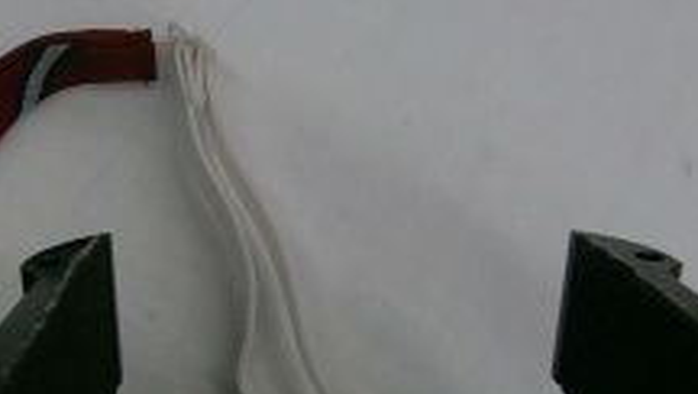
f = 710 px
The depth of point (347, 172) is 14.5 cm.
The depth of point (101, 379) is 8.8 cm.
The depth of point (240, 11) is 15.3 cm.
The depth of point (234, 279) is 13.2 cm.
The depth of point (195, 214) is 13.5 cm.
